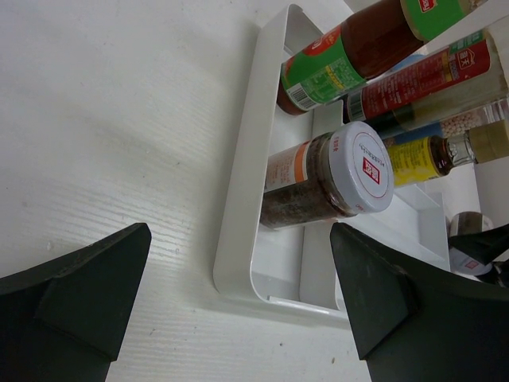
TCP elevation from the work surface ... 74 mm
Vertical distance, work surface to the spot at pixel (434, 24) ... 142 mm
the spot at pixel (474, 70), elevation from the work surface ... 145 mm
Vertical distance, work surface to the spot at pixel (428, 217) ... 16 mm
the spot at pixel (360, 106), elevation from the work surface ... 48 mm
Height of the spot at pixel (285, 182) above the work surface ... 48 mm
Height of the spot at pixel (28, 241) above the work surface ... 0 mm
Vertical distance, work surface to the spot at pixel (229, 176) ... 0 mm
